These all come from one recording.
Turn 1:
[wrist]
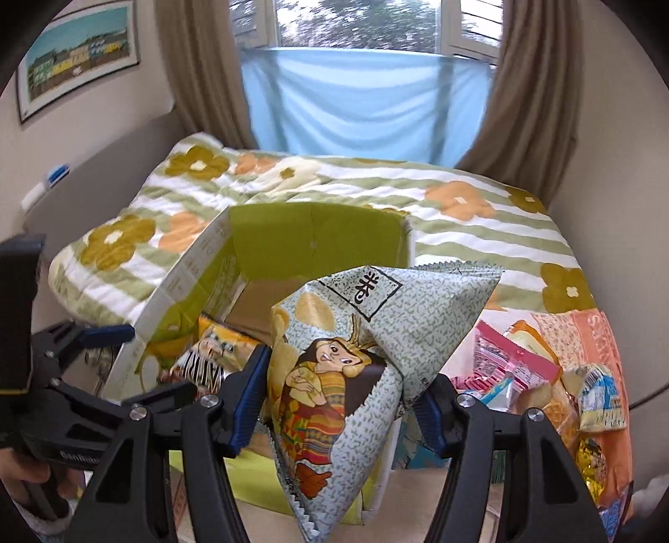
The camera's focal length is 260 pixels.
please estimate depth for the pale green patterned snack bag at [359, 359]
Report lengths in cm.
8.1cm

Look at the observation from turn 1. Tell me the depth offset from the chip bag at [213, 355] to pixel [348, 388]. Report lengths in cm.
-15.2cm

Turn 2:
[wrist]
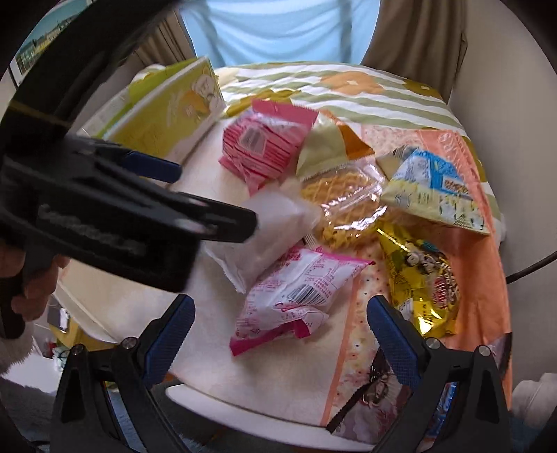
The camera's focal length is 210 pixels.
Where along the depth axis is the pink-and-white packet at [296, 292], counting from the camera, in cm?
13.7cm

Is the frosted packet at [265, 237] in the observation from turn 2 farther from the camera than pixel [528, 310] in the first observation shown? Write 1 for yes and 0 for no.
0

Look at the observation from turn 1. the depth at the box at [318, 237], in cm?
33.9cm

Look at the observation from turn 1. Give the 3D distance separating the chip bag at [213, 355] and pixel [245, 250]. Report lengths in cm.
17.6cm

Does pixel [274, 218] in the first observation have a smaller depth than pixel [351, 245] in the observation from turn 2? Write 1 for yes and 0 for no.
0

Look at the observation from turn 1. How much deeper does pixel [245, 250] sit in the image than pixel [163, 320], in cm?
11.9cm

